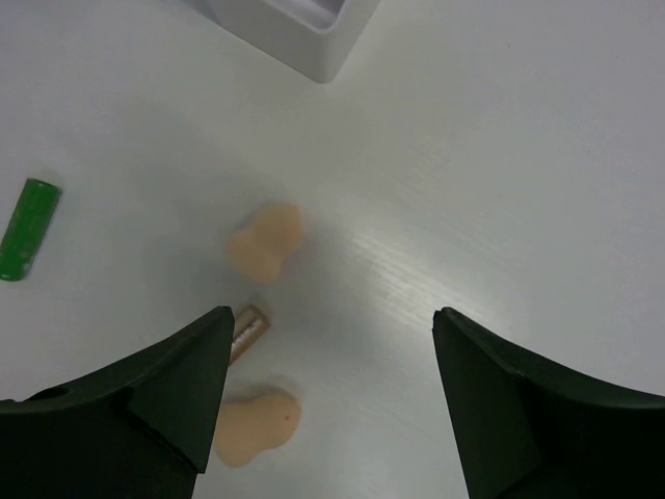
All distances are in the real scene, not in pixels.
distance from pixel [110, 352] to pixel [479, 36] is roughly 34 centimetres
Out of pixel [535, 18] and pixel [165, 366], the one further from the camera is pixel [535, 18].
Seen from the camera, pixel [455, 235] lies at a depth of 29 centimetres.
Checking pixel [529, 352] against pixel [110, 352], the farther from the camera turns out to be pixel [110, 352].
Pixel [531, 429] appears at a camera distance of 7 centimetres.
The photo places pixel [479, 36] at a depth of 29 centimetres.
